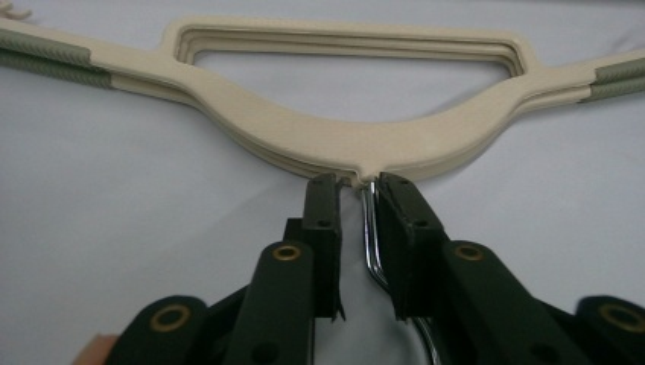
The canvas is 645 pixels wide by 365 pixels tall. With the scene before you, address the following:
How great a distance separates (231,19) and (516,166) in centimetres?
13.5

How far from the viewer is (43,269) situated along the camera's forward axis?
102 millimetres

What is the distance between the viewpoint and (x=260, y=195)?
0.389 feet

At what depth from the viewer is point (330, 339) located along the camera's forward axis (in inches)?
3.94

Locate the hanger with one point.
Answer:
[358, 140]

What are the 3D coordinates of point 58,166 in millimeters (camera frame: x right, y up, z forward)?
(-95, 6, 118)

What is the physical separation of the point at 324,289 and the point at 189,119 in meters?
0.091

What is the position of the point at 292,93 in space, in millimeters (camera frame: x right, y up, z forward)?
(-13, 38, 139)

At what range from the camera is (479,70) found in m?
0.153

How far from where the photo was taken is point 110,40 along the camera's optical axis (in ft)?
0.475

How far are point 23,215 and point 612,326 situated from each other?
0.158m

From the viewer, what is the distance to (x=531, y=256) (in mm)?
116

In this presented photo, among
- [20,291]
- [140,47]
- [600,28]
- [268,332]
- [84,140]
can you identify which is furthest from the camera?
[600,28]

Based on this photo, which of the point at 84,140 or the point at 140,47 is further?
the point at 140,47

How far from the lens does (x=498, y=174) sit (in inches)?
5.10

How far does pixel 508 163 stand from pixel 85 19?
19.5 centimetres

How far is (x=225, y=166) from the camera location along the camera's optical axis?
0.123 metres

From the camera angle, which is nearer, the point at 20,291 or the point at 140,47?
the point at 20,291
